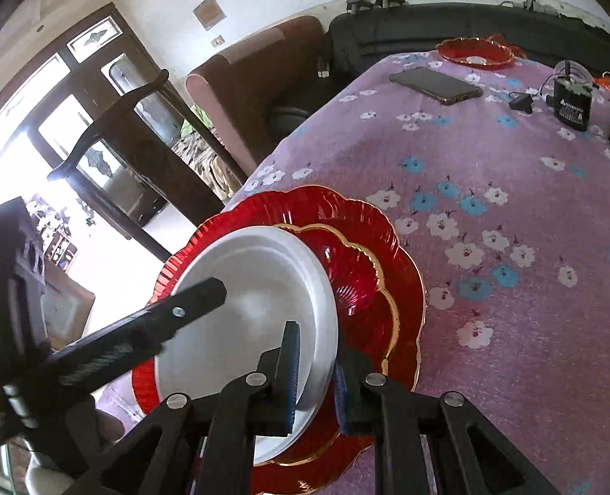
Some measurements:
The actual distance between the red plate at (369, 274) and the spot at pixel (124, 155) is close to 27.0in.
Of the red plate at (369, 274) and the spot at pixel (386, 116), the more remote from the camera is the spot at pixel (386, 116).
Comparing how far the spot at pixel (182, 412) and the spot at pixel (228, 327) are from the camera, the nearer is the spot at pixel (182, 412).
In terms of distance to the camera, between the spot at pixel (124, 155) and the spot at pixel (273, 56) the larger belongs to the spot at pixel (273, 56).
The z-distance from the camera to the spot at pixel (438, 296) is 5.6in.
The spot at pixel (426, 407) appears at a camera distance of 2.4in.
